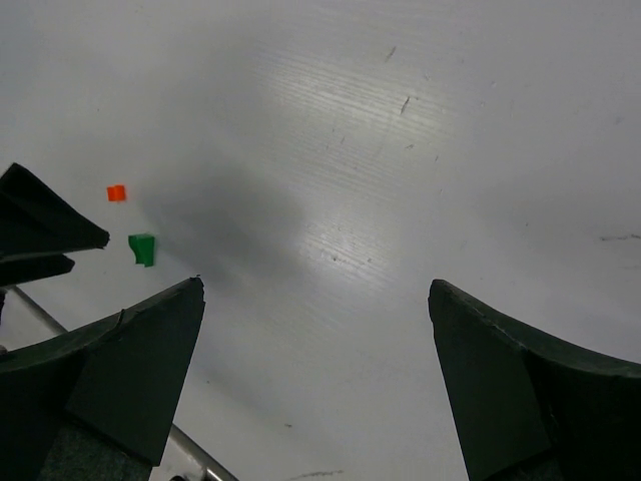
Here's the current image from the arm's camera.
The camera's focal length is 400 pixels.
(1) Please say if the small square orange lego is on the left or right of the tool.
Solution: Looks like left.
